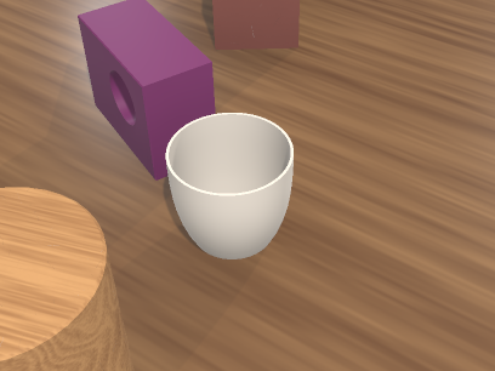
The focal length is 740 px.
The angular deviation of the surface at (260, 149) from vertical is 4°.
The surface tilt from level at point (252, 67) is 0°.
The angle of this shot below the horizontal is 43°.
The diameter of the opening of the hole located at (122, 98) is 24mm.
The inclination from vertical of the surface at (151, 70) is 90°.
